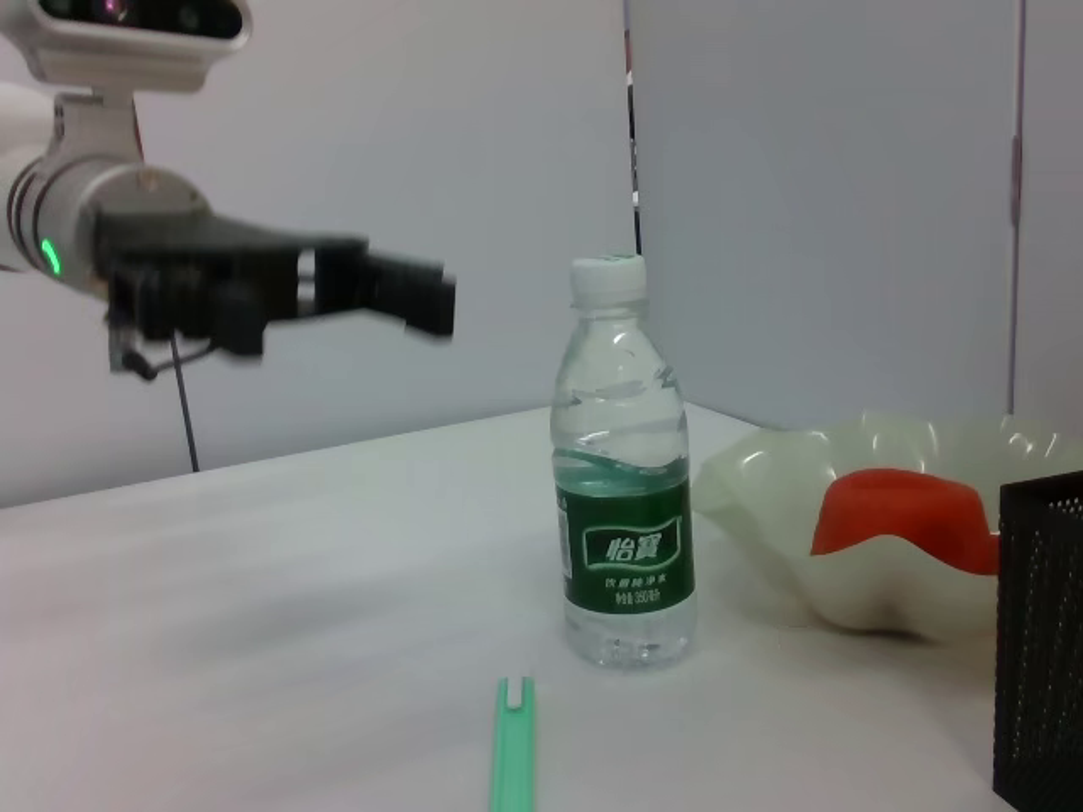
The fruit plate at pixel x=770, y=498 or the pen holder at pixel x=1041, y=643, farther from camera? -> The fruit plate
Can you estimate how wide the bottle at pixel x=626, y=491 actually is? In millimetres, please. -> Around 58 millimetres
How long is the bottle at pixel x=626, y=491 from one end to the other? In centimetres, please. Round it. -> Around 18 centimetres
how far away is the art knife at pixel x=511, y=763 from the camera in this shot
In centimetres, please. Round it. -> Around 37 centimetres
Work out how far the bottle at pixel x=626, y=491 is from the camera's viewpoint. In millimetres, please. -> Around 427 millimetres
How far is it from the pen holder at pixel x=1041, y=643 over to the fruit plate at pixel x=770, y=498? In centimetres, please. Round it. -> Around 26 centimetres
